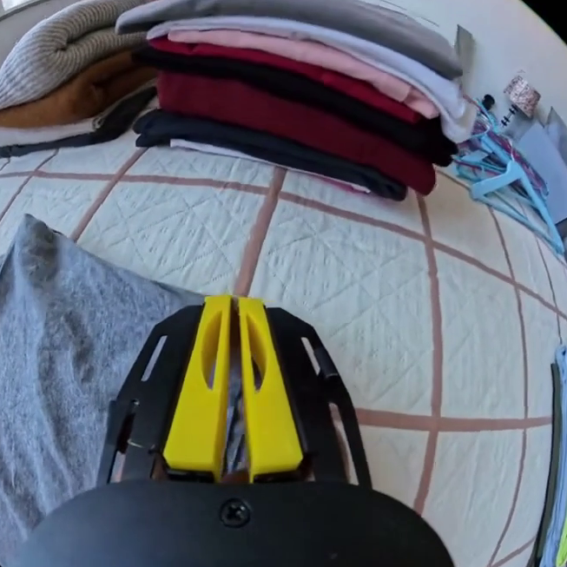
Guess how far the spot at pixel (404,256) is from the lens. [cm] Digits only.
26.4
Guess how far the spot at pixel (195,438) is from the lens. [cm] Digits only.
5.5
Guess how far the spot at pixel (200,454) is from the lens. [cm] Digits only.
5.1
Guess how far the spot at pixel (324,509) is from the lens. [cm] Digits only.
3.9
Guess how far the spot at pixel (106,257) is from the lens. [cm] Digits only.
20.2
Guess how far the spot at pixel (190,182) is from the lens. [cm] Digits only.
26.4
